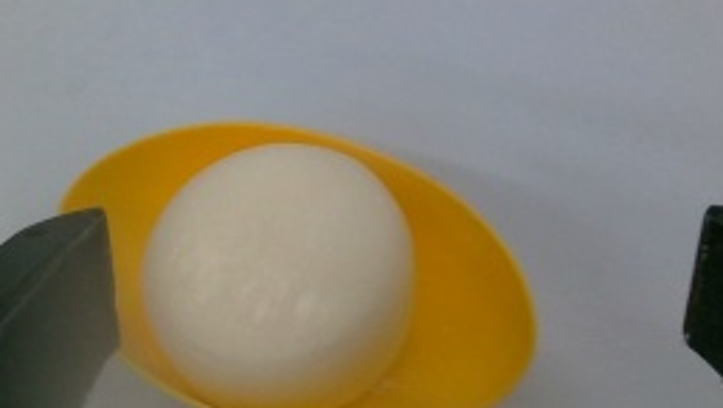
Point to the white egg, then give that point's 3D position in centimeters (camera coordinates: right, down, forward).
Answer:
(277,277), at (-1.9, 1.6, 13.7)

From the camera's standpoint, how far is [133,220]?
0.170 m

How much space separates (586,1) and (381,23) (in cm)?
8.5

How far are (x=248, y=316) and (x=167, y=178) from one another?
5.8 cm

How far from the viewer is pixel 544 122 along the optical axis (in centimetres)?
22.4

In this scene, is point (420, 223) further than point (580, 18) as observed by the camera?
No

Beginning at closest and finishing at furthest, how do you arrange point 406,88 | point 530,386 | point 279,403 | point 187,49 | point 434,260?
point 279,403
point 434,260
point 530,386
point 406,88
point 187,49

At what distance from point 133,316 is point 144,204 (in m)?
0.032

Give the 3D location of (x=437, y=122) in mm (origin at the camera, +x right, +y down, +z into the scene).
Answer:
(28, -31, 231)

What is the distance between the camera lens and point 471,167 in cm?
21.9

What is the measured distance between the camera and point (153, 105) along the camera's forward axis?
256 millimetres

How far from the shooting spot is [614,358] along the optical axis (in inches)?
7.04

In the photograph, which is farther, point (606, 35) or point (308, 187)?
point (606, 35)

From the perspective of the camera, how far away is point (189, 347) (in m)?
0.136

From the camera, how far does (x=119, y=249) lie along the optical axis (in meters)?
0.169

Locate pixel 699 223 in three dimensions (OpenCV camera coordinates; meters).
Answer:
(0.107, 0.006, 0.197)

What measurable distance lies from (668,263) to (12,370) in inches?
7.17

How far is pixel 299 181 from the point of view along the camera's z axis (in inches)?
5.89
